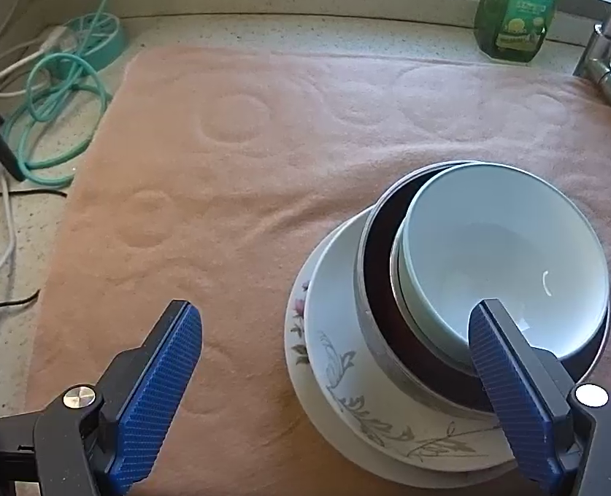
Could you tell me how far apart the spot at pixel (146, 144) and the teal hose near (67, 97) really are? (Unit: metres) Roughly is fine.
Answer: Around 0.19 metres, point to point.
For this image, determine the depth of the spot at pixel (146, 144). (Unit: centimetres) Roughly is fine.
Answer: 38 centimetres or so.
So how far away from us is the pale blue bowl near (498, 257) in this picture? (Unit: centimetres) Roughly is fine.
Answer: It's roughly 22 centimetres from the lens.
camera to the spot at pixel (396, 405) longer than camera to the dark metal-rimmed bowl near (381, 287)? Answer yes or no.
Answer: yes
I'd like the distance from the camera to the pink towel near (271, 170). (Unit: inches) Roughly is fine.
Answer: Around 14 inches.
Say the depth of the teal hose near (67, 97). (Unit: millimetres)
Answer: 465 millimetres from the camera.
